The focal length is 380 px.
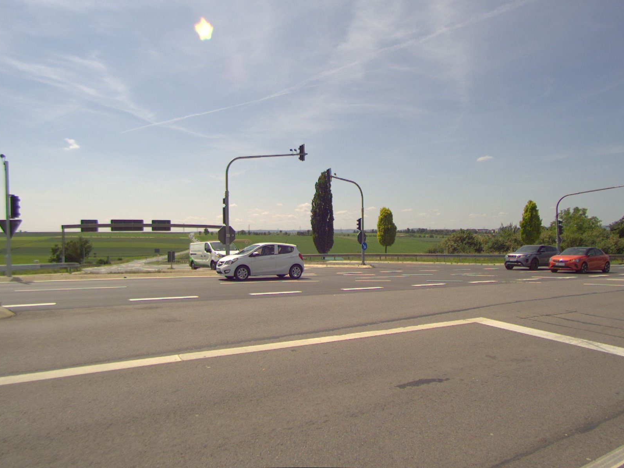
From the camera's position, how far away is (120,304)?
312 inches

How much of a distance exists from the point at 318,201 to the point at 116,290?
40.7m

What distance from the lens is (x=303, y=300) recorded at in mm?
8872

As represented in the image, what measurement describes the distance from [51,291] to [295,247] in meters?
9.89

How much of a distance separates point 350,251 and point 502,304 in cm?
3304

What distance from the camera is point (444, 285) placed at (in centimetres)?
1253

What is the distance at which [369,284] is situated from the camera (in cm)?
1247

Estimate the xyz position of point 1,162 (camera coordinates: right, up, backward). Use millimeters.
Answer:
(-11677, 2575, -14394)

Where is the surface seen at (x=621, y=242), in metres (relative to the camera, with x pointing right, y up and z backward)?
(36.45, -0.98, -45.57)

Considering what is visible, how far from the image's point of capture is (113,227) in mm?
60304

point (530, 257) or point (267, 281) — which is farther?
point (530, 257)

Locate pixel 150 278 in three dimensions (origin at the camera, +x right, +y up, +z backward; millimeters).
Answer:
(-5959, -1569, -14143)

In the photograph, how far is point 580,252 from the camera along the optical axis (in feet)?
72.6

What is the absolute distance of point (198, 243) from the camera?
1013 inches

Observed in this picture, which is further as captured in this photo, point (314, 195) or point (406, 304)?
point (314, 195)

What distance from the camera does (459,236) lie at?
5131 cm

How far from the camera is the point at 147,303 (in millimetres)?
7948

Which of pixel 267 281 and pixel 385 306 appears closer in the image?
pixel 385 306

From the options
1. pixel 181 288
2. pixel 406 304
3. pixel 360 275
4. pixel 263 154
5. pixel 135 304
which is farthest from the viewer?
pixel 263 154

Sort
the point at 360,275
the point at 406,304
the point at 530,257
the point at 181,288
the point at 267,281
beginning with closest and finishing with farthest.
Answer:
1. the point at 406,304
2. the point at 181,288
3. the point at 267,281
4. the point at 360,275
5. the point at 530,257

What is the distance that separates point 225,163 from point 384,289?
1144 centimetres

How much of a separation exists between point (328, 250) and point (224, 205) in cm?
2582

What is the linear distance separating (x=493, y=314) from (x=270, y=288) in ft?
20.1
